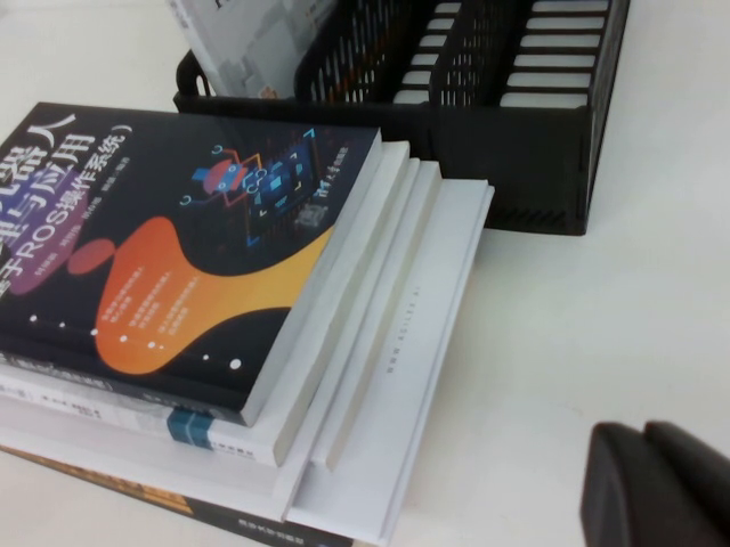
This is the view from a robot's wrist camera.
How much extra distance from the camera does the surface at (379, 23) have compared with the surface at (308, 442)?
Just about 0.228 m.
So how far away from us is the surface at (404, 180) in this picture?
Around 0.384 m.
Can you see whether the surface at (572, 71) or the surface at (33, 214) is farther from the camera?
The surface at (572, 71) is deeper.
how far away is the stand at (536, 149) from the camera in this shot
Around 0.371 m.
